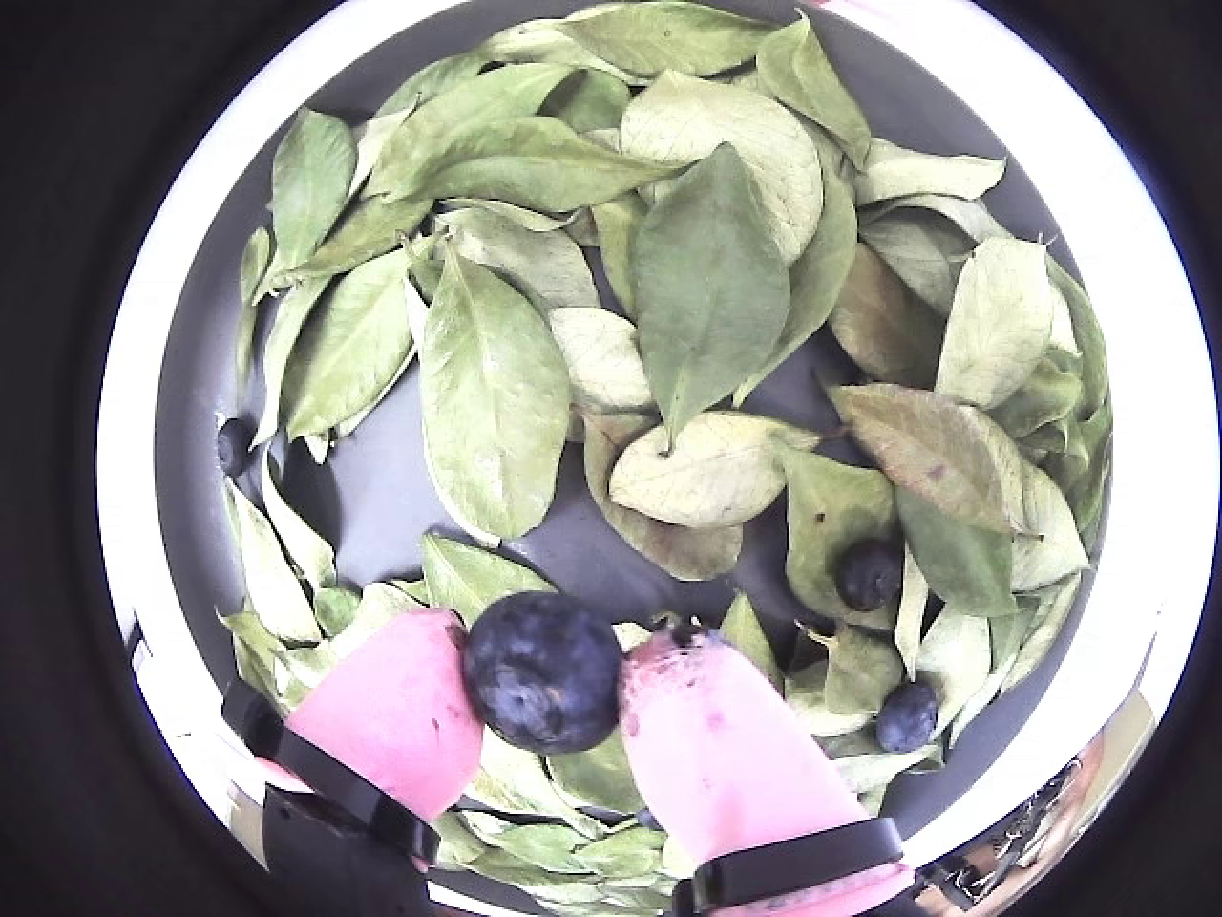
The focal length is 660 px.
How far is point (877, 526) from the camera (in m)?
0.14
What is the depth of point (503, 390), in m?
0.14
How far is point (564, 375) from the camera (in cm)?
14.0
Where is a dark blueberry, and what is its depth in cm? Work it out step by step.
Pixel: (871, 564)
Edges: (868, 539), (868, 610)
Span in the image = 610 - 539 = 71 px
True span ≈ 1.5 cm
Depth = focal length * true span / span in the image = 660 * 1.5 / 71 = 13.9 cm
